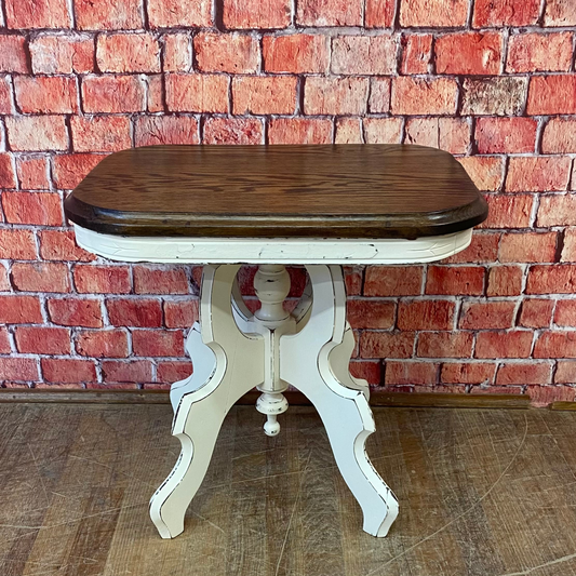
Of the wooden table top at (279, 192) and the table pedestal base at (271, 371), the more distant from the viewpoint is the table pedestal base.
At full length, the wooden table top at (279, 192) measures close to 0.7 meters.
